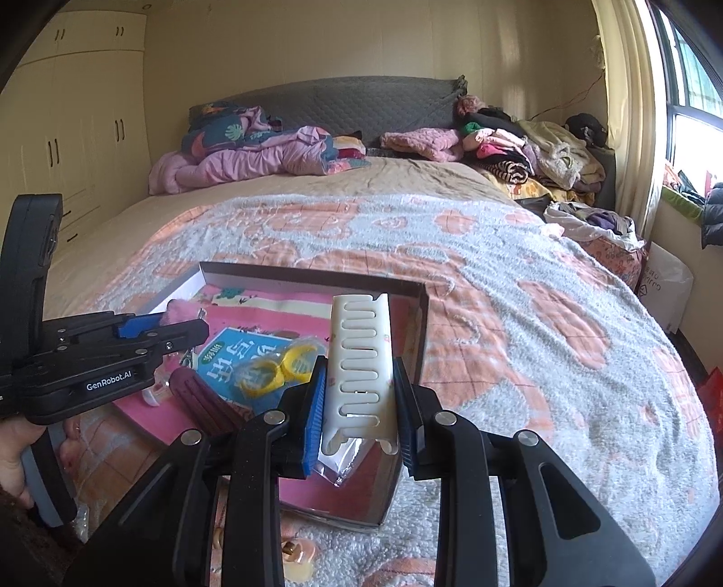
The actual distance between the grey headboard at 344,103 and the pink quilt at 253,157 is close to 35.6 inches.
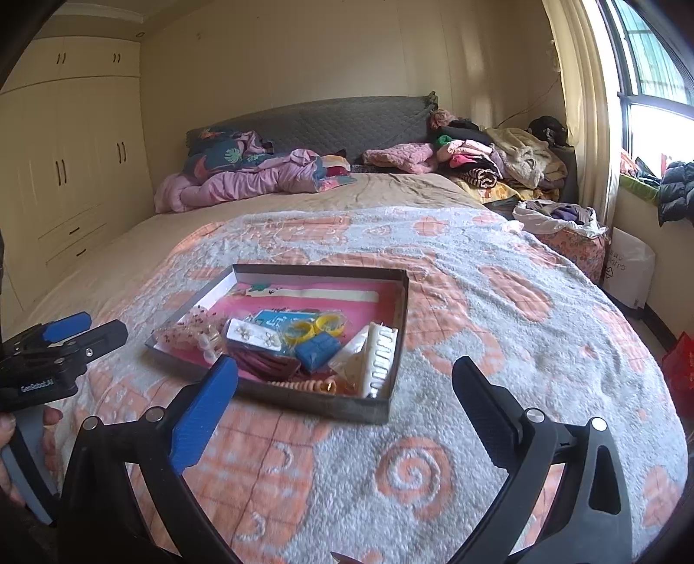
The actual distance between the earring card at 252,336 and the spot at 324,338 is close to 3.3 inches.
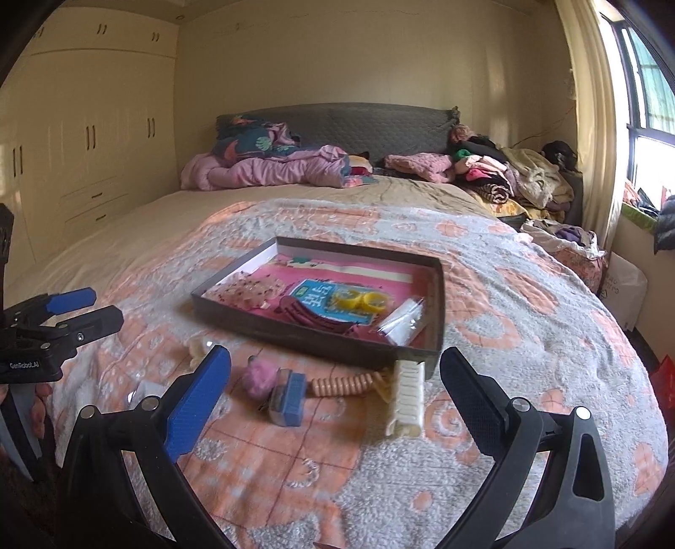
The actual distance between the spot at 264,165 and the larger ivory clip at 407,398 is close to 58.0 inches.
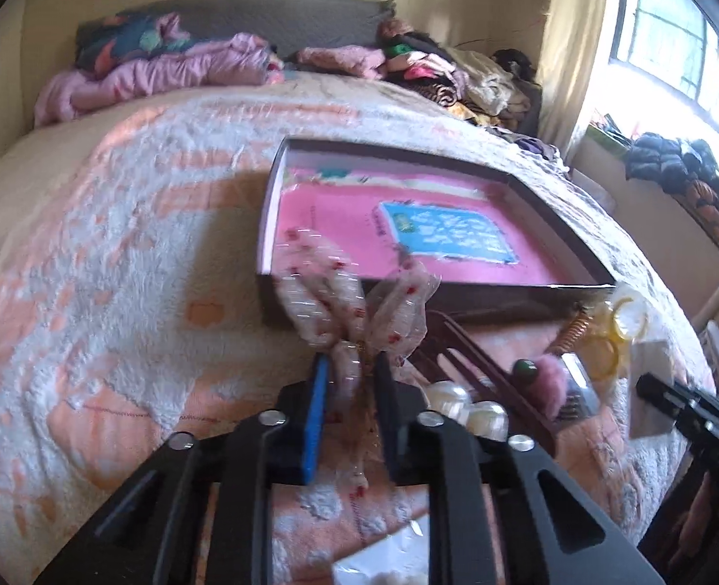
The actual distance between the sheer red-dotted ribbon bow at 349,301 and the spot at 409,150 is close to 10.5 inches.
